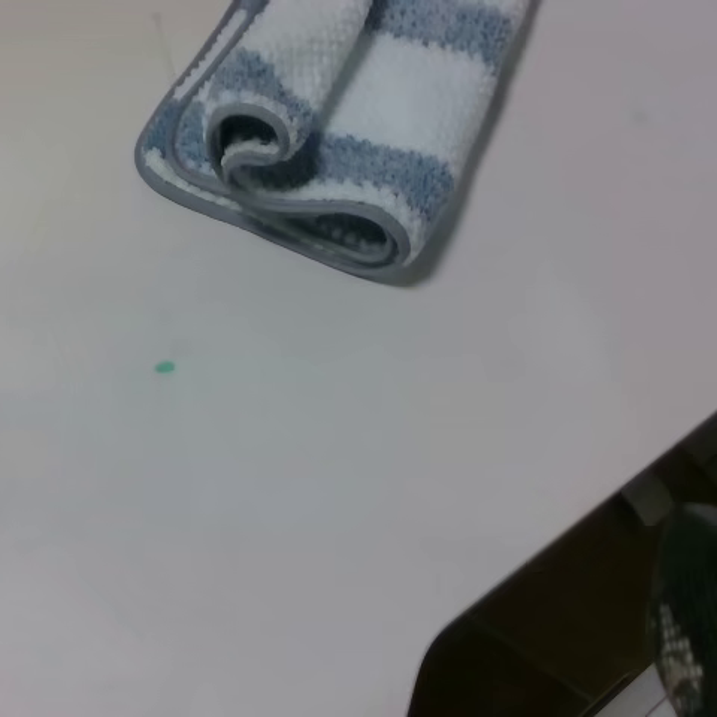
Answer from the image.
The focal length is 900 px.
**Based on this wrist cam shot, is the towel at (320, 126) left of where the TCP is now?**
nope

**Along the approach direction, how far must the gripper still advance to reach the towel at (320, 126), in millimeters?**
369 mm

